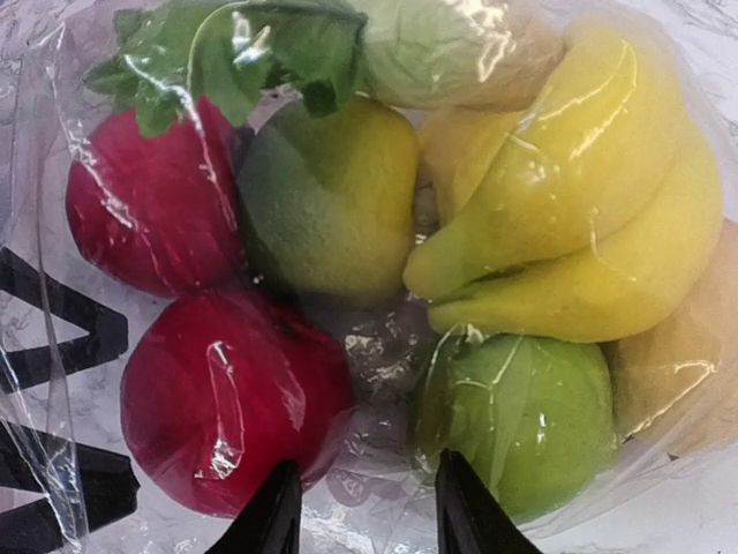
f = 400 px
If the wrist turned the camera toward the red apple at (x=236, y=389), would it be turning right or left?
=> left
The red apple would vanish from the frame earliest under a pan in which direction, right or left?
=> right
Moving your eyes upward from the bottom of the picture, which do you hit first: the red apple or the pear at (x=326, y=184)?
=> the red apple
